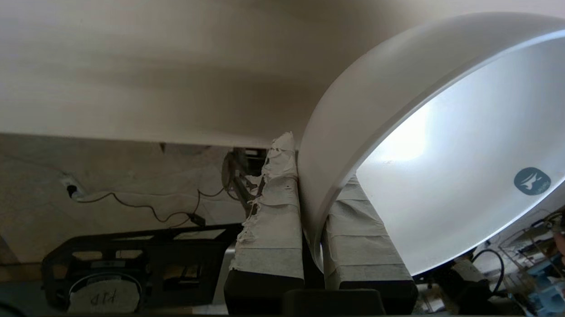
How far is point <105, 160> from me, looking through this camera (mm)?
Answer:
about 1343 mm
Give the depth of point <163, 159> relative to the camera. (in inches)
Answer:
about 55.4 in
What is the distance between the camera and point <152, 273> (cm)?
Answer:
about 41.9 cm
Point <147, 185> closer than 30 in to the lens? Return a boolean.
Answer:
false
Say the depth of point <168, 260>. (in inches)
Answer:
about 16.6 in
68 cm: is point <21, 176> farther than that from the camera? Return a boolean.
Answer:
true
